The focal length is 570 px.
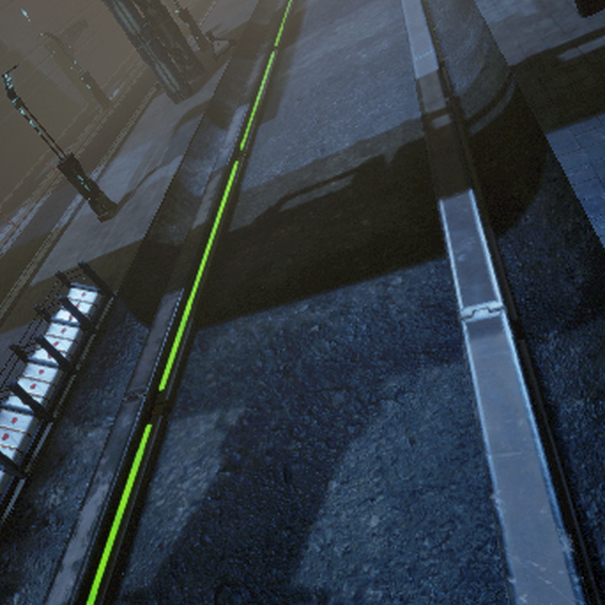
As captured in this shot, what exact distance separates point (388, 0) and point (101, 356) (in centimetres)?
1909

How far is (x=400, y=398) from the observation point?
9.46m

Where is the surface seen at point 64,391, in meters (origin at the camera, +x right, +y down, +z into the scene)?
(-5.16, 1.90, 11.97)

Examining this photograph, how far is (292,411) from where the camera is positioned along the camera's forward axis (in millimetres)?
10276

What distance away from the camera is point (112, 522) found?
33.0ft

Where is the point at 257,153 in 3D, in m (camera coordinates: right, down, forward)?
(-1.56, -5.10, 18.67)

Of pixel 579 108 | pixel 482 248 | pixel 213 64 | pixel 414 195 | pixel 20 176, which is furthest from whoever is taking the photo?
pixel 20 176

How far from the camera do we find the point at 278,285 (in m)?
12.9

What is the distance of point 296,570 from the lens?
8.38m

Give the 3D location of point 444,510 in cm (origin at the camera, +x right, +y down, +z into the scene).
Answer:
(167, 250, 805)

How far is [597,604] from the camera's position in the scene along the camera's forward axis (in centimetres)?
661

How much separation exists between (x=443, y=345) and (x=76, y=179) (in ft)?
41.8

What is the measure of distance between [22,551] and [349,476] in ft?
19.3

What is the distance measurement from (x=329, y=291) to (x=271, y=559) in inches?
203

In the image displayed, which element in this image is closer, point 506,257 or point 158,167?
point 506,257

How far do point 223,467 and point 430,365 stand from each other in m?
3.83

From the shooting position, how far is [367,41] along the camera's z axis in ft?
68.5

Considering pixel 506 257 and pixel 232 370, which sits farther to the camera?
pixel 232 370

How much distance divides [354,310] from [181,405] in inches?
156

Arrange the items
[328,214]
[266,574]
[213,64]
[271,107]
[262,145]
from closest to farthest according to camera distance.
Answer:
1. [266,574]
2. [328,214]
3. [262,145]
4. [271,107]
5. [213,64]

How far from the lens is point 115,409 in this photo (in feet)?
39.9

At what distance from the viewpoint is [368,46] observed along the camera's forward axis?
20.4m

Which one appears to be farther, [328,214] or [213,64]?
[213,64]
